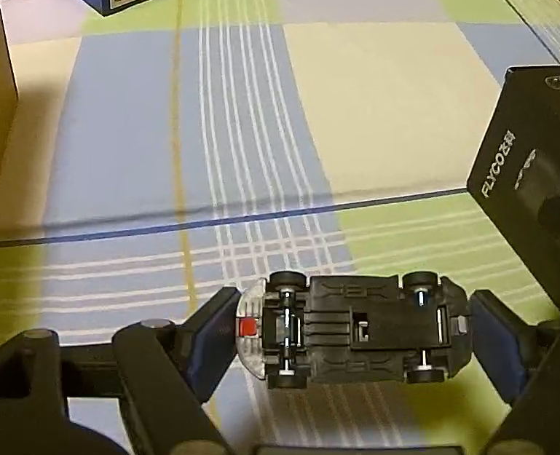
closer one? pixel x=124, y=186 / the checked cloth table at x=242, y=115 Answer: Pixel x=124, y=186
So how far away from us is pixel x=258, y=436 in this picture in centimeters? Answer: About 19.7 centimeters
Quick one: depth of pixel x=503, y=11 in centimeters? Answer: About 42.7 centimeters
Which is closer to where the photo was taken from, pixel x=314, y=31 or pixel x=339, y=371? Answer: Pixel x=339, y=371
In this picture, how far from the camera is pixel x=368, y=147 in centimeters? Answer: About 30.2 centimeters
